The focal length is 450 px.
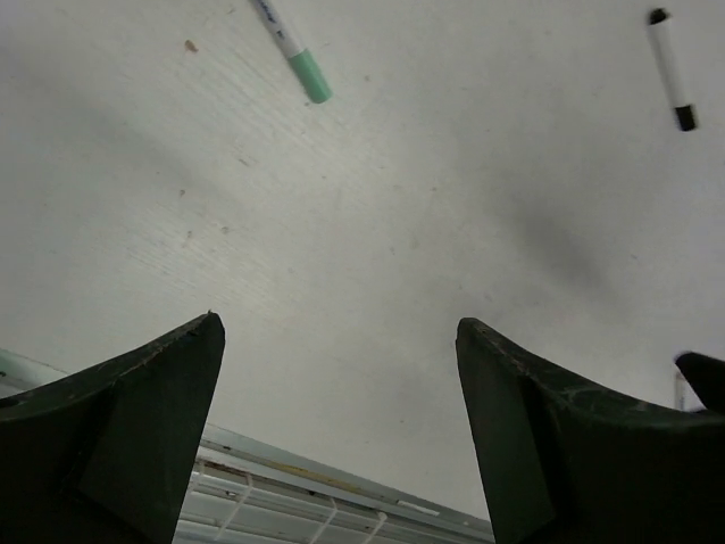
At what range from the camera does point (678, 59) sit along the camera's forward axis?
1.267ft

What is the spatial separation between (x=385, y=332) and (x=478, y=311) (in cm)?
9.4

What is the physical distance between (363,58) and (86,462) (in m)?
0.268

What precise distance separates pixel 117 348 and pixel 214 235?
98mm

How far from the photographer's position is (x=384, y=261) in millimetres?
343

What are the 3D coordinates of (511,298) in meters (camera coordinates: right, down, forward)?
(0.139, 0.025, 0.416)

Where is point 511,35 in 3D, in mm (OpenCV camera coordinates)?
(105, -166, 314)

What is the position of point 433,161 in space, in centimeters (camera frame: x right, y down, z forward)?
(5.2, -8.1, 32.8)

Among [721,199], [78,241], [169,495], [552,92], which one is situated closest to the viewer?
[169,495]

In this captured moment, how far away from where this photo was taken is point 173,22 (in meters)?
0.232

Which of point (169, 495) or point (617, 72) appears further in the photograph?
point (617, 72)

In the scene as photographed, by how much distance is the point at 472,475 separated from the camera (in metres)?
0.501

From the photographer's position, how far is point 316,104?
0.278 meters

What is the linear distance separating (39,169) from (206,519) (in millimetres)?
303

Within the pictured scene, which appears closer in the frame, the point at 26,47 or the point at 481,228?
the point at 26,47

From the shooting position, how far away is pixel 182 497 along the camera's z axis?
116 mm

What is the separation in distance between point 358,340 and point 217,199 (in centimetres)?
15.9

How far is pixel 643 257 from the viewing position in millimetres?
475

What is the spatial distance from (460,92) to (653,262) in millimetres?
321

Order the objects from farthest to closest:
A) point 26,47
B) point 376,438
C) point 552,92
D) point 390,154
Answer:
1. point 376,438
2. point 552,92
3. point 390,154
4. point 26,47

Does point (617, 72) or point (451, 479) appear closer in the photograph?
point (617, 72)

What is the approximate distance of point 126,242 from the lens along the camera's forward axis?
10.38 inches

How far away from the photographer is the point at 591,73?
13.96 inches
